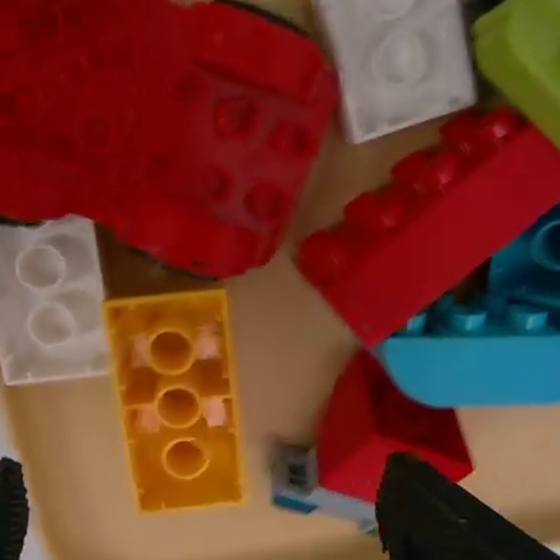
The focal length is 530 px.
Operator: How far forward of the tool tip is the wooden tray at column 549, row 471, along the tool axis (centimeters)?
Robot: 6
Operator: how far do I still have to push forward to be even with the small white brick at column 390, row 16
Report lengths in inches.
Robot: 3
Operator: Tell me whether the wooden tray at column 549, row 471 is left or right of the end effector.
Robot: right
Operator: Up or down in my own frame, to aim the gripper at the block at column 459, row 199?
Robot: up
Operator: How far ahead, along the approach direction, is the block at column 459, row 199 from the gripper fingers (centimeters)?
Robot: 5
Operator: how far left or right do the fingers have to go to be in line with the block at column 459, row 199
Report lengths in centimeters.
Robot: right 6
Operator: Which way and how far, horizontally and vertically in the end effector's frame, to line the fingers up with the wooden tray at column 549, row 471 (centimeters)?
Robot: right 12; down 6
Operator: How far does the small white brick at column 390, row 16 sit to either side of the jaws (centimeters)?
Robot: right 4
